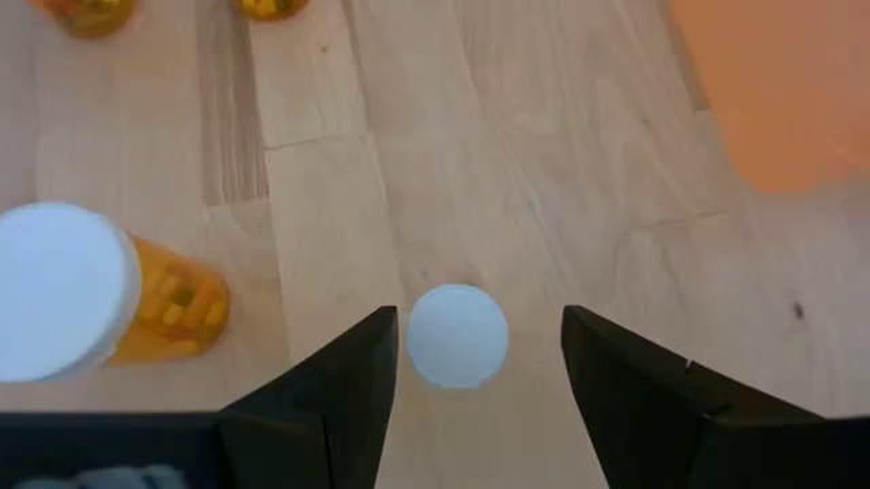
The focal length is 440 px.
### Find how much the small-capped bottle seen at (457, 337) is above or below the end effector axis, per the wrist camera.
Down 0.5 centimetres.

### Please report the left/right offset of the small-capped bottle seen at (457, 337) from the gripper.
Left 0.5 centimetres.

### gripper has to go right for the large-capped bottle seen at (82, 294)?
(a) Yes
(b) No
b

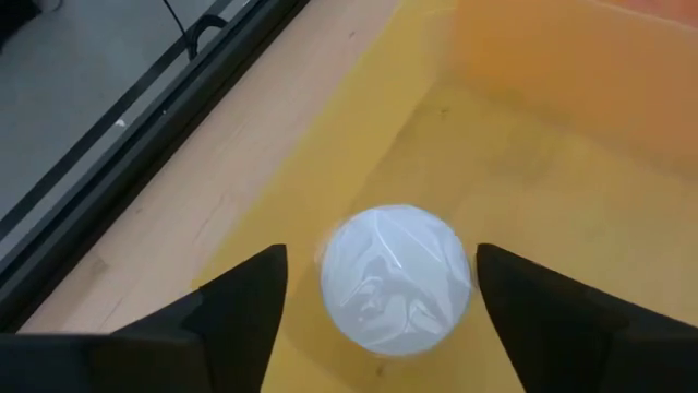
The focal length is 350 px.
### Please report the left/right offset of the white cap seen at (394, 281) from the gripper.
Right 0.2 centimetres.

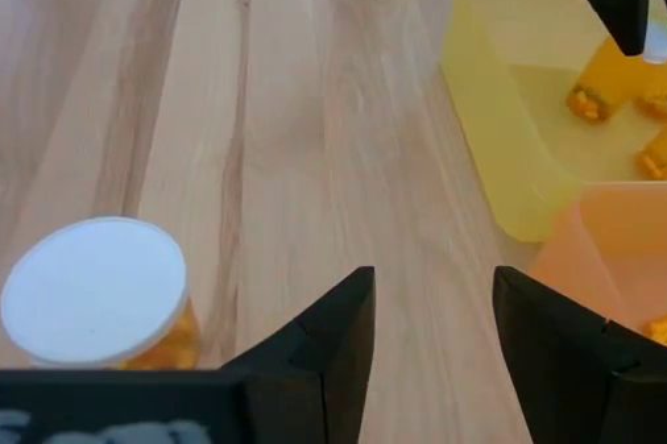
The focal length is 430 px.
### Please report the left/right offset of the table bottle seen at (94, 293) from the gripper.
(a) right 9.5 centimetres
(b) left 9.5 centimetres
b

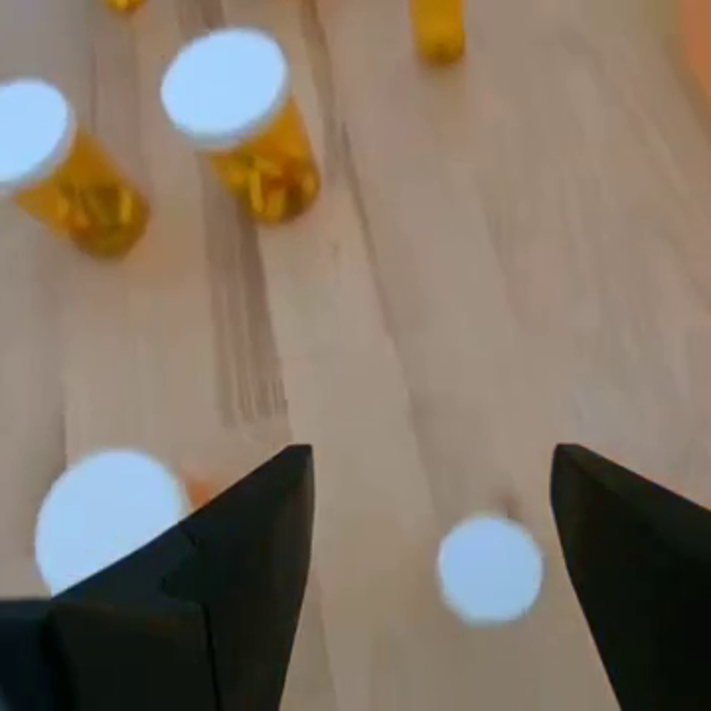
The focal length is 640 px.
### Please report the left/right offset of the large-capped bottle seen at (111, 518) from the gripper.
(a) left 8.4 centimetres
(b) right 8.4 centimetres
a

